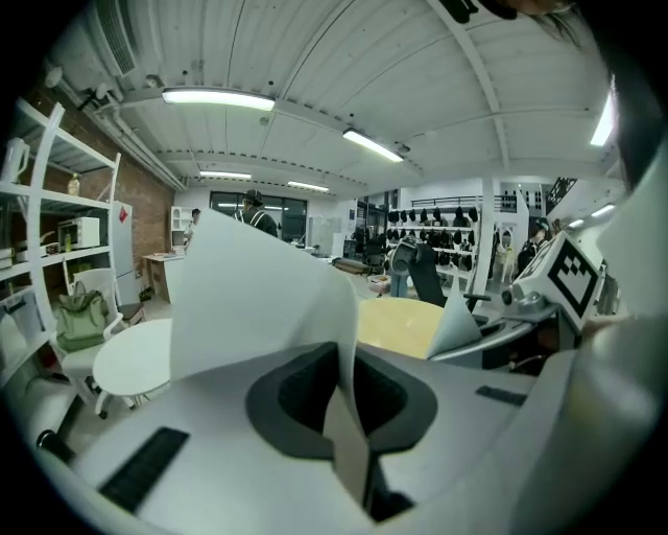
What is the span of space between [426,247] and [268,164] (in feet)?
12.365

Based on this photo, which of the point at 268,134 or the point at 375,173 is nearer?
the point at 268,134

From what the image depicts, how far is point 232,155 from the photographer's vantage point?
2669 millimetres

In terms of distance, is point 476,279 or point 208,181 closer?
point 476,279

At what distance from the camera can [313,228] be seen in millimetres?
5594

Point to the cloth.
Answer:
[261, 304]

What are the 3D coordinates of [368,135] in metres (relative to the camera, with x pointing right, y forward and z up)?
(0.589, 2.189, 2.219)

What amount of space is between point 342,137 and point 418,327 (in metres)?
3.086

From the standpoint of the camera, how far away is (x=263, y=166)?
3120mm

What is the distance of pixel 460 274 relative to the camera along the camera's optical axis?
94.48 inches

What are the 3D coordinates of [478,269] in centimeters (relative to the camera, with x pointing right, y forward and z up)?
(280.3, 241.5, -7.3)

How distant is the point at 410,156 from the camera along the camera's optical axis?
8.819 ft

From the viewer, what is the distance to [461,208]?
7.426 feet

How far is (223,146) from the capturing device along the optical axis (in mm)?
2311

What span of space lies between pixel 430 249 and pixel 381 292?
6.506 ft

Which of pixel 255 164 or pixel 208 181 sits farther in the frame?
pixel 208 181

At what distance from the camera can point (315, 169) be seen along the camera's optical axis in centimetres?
380.0

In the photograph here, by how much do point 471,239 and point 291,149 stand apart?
3839mm
